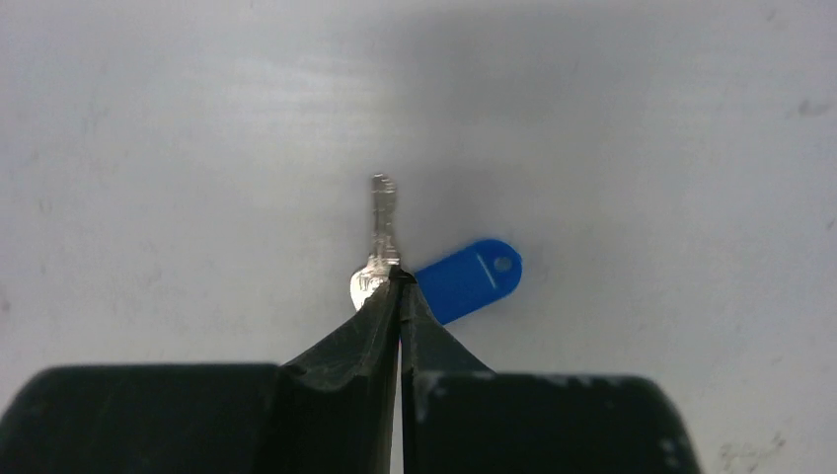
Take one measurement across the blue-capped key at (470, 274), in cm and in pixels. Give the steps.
Actual size ≈ 2.2 cm
Endpoints: (459, 251), (486, 304)
Size in the image = √((486 - 459)² + (304 - 251)²) = 59 px
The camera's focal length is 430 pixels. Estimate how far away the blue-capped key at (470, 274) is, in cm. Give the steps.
Distance = focal length · actual size / size in the image = 430 · 2.2 / 59 = 16.0 cm
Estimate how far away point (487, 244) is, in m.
0.147
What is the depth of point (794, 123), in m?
0.135
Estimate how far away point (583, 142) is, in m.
0.138
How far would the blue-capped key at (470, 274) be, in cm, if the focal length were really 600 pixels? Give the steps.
Distance = focal length · actual size / size in the image = 600 · 2.2 / 59 = 22.4 cm
